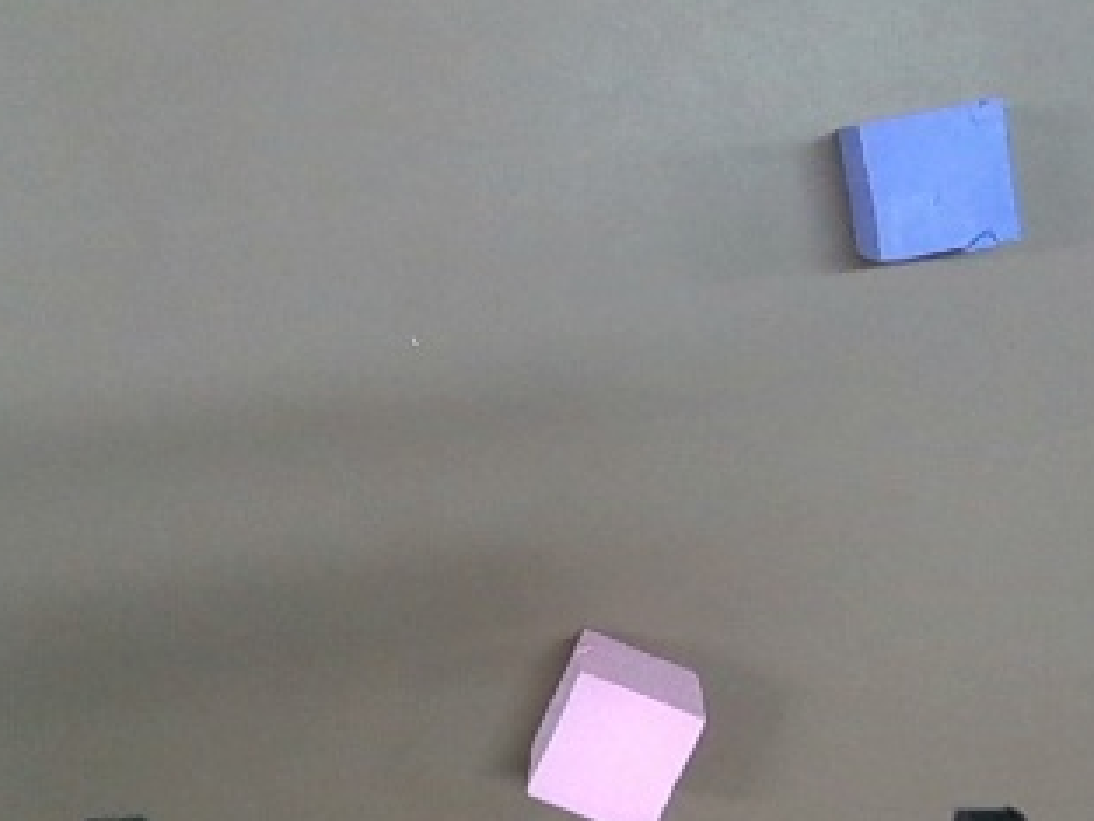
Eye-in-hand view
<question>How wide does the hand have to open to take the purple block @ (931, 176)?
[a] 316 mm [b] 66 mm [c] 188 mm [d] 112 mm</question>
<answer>b</answer>
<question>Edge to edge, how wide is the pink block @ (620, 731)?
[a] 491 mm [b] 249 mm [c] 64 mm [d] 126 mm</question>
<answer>c</answer>
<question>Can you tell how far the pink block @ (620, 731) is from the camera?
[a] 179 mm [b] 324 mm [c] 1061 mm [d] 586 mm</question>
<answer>d</answer>
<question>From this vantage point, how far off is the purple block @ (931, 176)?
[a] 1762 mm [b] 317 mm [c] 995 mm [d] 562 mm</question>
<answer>d</answer>
